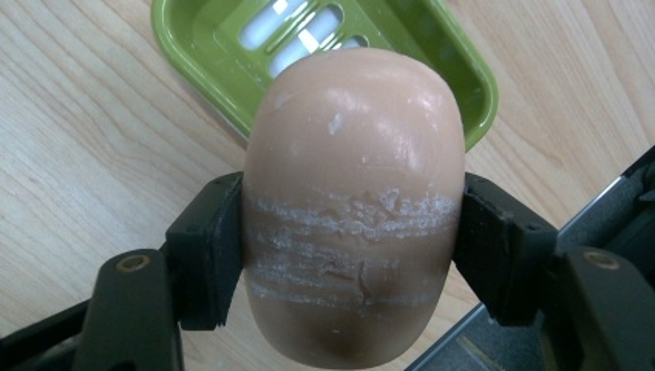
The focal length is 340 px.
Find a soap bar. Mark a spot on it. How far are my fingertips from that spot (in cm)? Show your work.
Where the fingertips would meet: at (353, 211), depth ≈ 11.2 cm
Soap bar: at (356, 201), depth ≈ 6.8 cm
Ahead = object depth - fingertip depth = 6.8 - 11.2 = -4.4 cm
Right of the fingertips ≈ -0.3 cm
Down from the fingertips ≈ -0.5 cm
Straight-line distance = √(ahead² + right² + down²) = √((-4.4)² + (-0.3)² + (-0.5)²) = 4.4 cm
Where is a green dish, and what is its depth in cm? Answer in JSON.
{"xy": [201, 47], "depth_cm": 13.5}
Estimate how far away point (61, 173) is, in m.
0.15
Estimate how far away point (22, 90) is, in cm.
14.4
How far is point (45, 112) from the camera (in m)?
0.15
